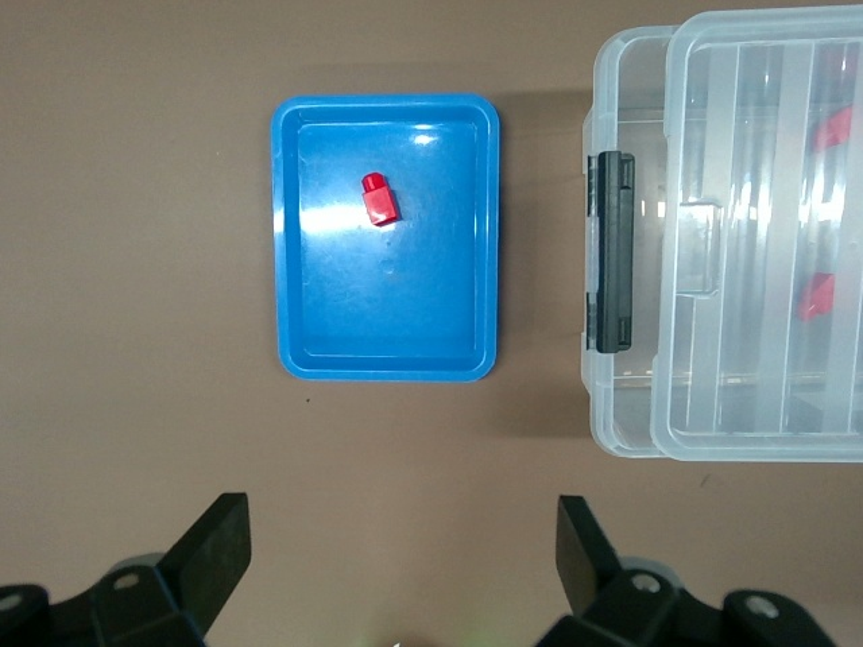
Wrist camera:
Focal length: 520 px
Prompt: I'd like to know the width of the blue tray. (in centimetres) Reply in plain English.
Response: The width across the blue tray works out to 26.4cm.

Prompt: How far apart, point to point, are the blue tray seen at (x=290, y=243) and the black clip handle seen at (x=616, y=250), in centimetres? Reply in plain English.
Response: The distance of the blue tray from the black clip handle is about 37.7cm.

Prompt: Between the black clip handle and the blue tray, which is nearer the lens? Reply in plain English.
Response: Weighing the blue tray against the black clip handle for camera distance, the nearer is the black clip handle.

